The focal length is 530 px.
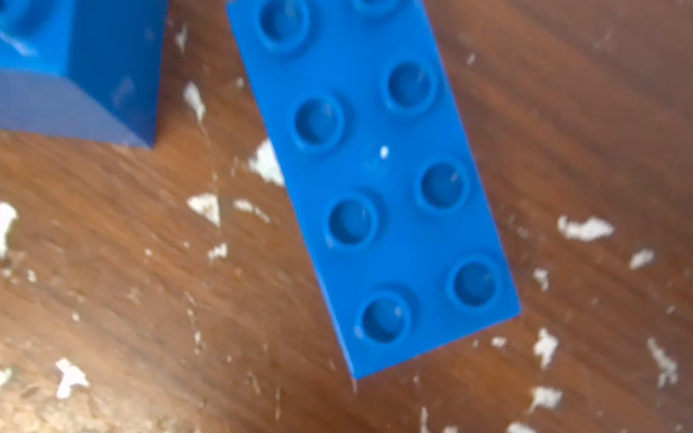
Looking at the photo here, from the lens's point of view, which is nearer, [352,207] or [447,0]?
[352,207]

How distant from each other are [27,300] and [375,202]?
2.88 inches

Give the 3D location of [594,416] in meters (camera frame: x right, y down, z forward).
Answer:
(0.051, 0.039, 0.111)

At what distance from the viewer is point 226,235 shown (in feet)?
0.357

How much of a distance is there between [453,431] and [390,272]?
40mm

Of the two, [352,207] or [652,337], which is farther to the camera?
[652,337]

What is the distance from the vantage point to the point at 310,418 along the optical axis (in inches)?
4.16

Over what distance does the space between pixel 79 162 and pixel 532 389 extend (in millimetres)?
102

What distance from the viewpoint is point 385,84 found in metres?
0.092

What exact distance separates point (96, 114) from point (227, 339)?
46 millimetres

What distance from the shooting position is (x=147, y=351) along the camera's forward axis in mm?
105

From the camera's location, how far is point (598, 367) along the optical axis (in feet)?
0.367

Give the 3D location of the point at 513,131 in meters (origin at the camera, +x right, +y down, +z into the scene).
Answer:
(0.033, -0.015, 0.116)

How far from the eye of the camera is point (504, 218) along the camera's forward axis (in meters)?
0.114

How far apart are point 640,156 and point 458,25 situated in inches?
1.76

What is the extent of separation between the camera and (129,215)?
0.108 meters

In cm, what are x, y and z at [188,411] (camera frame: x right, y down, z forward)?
(-3.3, 3.8, 10.4)

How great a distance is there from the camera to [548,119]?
11.7 cm

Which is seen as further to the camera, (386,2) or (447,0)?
(447,0)

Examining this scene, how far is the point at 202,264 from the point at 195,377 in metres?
0.022

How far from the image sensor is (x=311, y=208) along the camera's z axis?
9.1 centimetres
